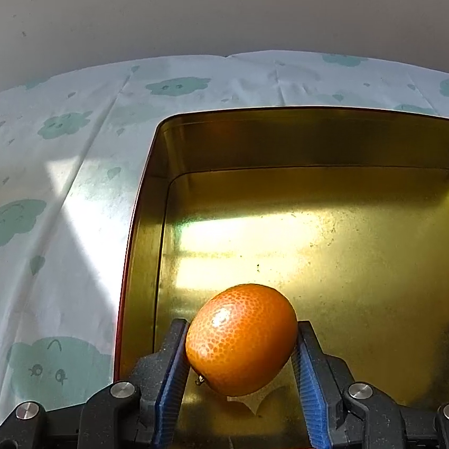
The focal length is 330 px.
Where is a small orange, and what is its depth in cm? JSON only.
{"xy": [242, 335], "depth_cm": 9.7}
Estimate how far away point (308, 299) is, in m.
0.164
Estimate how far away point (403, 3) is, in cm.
36.2
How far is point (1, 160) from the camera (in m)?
0.253
